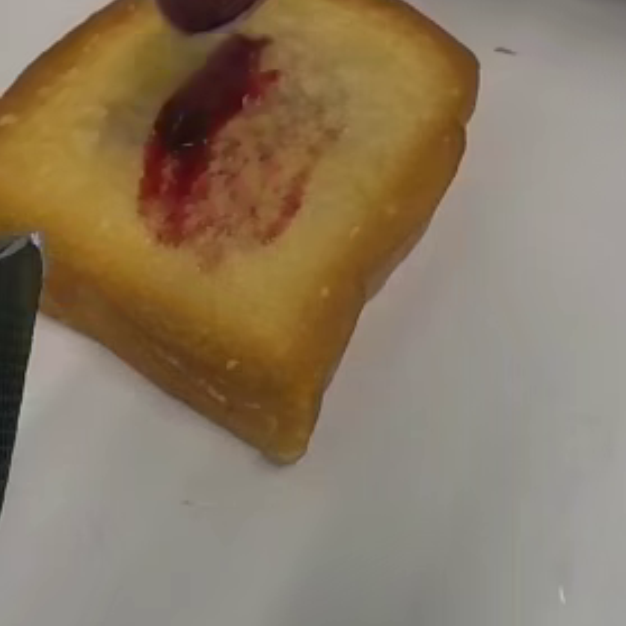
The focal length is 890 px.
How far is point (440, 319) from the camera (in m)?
0.216
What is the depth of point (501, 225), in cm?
23.8
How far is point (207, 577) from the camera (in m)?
0.171
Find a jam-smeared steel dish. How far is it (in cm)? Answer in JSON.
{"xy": [225, 189], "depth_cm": 20.8}
